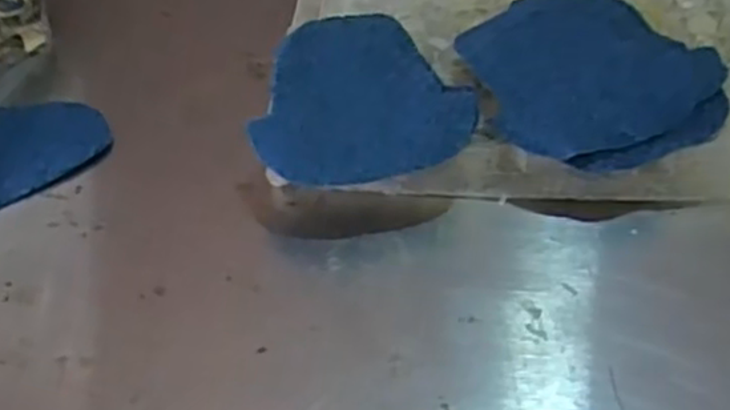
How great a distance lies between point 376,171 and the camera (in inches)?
18.32

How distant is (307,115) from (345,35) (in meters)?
0.095

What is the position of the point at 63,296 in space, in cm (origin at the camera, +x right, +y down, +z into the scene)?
(-16.5, 5.0, 45.7)

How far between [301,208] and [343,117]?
0.059 metres

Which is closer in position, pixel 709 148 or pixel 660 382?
pixel 660 382

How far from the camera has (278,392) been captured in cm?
40.6

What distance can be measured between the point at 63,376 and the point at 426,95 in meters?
0.255

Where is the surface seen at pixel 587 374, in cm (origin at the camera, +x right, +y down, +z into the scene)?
(10.5, 8.0, 40.7)

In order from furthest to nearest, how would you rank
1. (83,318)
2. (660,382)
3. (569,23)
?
(569,23) > (83,318) > (660,382)

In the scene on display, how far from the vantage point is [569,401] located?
397 mm

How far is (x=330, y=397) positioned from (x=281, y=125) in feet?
0.542

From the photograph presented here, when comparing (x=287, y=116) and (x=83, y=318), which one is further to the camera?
(x=287, y=116)

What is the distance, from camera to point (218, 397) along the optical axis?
1.334ft

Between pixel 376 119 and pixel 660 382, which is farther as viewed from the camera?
pixel 376 119

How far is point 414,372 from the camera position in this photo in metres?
0.410

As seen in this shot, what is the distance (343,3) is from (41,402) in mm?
381

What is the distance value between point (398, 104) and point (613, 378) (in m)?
0.195

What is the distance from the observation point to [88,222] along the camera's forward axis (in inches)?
19.77

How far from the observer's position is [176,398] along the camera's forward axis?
407mm

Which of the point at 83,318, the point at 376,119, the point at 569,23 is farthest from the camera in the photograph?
the point at 569,23

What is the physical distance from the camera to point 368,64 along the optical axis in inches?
20.94

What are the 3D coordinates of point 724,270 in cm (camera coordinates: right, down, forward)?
(18.8, 3.5, 45.3)

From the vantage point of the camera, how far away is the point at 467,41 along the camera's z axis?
0.559 metres
